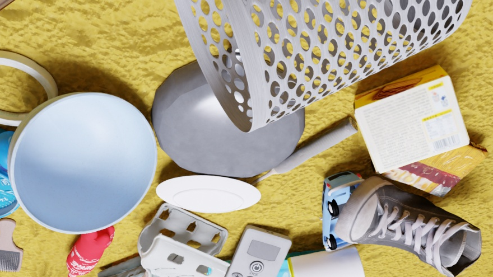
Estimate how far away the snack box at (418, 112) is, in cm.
57.3
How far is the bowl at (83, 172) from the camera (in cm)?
54.5
